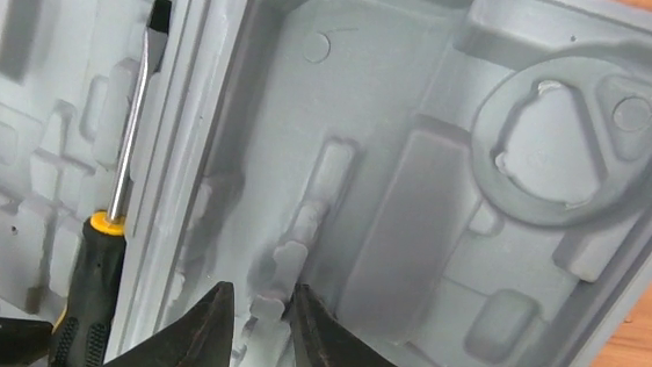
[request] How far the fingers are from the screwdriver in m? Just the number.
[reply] 0.068
